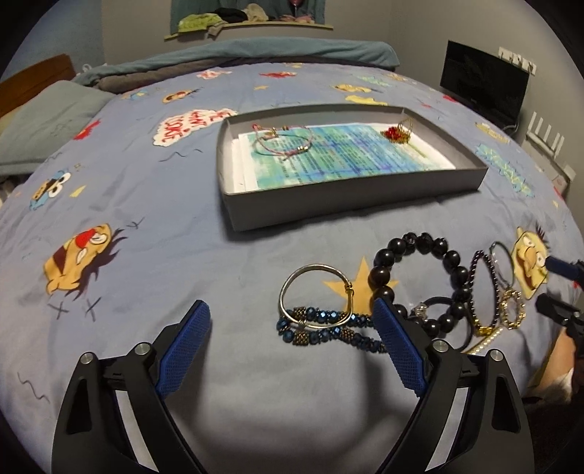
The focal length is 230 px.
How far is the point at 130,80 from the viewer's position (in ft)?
2.157

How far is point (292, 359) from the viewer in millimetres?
115

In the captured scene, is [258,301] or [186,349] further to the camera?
[258,301]

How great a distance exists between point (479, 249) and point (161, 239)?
0.282 meters

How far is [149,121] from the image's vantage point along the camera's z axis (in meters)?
0.357

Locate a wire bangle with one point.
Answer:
(318, 292)

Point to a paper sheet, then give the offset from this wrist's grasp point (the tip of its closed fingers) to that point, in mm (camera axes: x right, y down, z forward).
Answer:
(350, 157), offset (69, -132, 113)

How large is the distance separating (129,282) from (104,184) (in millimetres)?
196

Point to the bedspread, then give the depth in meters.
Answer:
(153, 204), 0.196 meters

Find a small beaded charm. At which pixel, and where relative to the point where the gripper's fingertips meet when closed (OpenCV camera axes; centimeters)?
[396, 131], offset (15.8, -20.0, 15.4)

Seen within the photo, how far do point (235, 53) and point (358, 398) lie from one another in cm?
125.0

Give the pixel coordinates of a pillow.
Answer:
(47,124)

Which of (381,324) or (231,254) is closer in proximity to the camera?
(381,324)

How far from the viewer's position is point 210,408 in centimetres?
9.3

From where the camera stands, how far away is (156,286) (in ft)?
0.430

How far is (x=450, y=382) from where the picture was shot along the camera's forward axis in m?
0.048

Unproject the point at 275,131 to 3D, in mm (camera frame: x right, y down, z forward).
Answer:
(-22, -151, 284)

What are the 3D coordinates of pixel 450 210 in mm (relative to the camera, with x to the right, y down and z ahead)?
(158, -30, 184)

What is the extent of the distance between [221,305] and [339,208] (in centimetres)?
11.2

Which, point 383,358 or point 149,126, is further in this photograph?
point 149,126

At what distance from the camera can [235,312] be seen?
128 millimetres

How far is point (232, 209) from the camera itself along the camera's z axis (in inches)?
5.93

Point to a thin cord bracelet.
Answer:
(283, 144)
